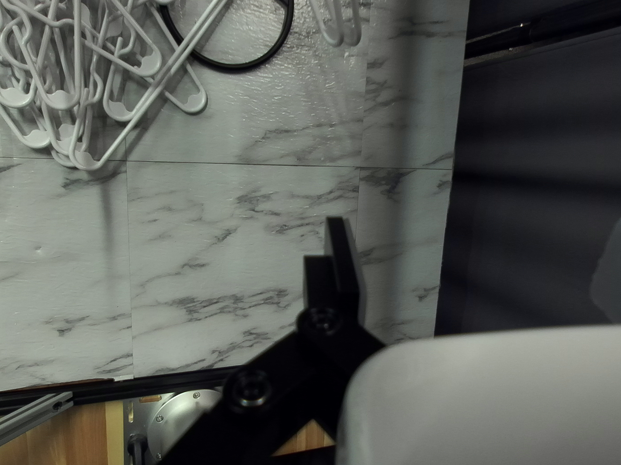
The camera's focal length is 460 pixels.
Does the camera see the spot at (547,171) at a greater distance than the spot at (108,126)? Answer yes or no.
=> Yes.
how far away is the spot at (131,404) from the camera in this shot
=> Around 588 mm.
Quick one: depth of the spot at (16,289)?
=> Around 509 mm.
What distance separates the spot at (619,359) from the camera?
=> Around 74 mm.
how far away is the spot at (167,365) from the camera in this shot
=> Around 596 mm.
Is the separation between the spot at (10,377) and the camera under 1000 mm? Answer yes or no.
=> Yes.
